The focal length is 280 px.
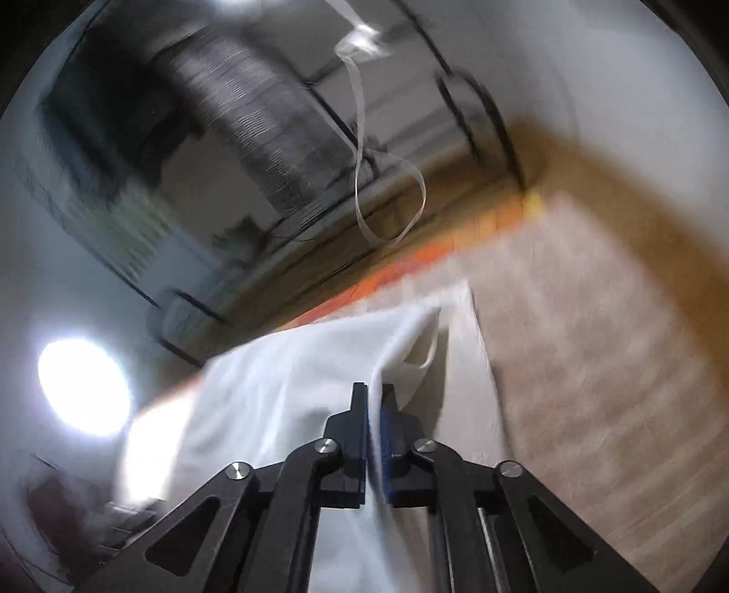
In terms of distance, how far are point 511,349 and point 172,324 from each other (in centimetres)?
141.7

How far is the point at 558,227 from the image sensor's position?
185 millimetres

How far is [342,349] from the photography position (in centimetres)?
13.9

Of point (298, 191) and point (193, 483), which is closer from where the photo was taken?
point (193, 483)

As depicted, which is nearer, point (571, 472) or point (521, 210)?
point (571, 472)

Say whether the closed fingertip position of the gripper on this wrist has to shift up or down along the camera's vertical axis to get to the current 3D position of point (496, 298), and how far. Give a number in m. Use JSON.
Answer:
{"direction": "up", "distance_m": 0.050}

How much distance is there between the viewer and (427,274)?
24.6cm

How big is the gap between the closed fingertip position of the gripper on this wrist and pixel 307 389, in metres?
0.032

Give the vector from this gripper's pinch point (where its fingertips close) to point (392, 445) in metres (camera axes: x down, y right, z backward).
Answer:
(0.001, 0.006, 0.054)

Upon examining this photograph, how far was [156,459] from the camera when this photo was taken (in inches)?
14.62

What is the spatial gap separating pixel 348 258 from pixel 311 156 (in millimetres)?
465

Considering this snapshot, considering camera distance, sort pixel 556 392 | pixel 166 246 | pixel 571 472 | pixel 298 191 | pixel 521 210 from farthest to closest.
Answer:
pixel 166 246
pixel 298 191
pixel 521 210
pixel 556 392
pixel 571 472

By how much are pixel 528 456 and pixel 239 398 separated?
182mm

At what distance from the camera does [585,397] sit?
0.116 metres

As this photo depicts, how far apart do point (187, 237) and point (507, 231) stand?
4.803 feet

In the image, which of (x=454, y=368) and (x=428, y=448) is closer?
(x=428, y=448)

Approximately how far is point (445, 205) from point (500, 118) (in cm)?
36.1

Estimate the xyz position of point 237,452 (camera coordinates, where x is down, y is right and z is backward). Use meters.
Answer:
(0.087, -0.083, -0.151)

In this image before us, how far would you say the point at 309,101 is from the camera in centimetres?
52.4

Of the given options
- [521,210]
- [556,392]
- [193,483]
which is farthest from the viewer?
[521,210]

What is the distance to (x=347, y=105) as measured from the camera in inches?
34.55

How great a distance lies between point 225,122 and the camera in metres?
0.389

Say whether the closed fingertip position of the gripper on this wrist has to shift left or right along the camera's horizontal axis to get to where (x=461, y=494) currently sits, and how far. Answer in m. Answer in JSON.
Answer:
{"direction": "right", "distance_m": 0.021}

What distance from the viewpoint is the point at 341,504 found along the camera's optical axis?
6.1cm

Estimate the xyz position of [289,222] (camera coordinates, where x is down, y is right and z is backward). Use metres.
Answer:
(-0.316, -0.262, -0.891)

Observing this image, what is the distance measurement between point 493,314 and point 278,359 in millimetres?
147

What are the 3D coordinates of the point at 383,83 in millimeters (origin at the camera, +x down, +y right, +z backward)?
(-914, 65, -820)
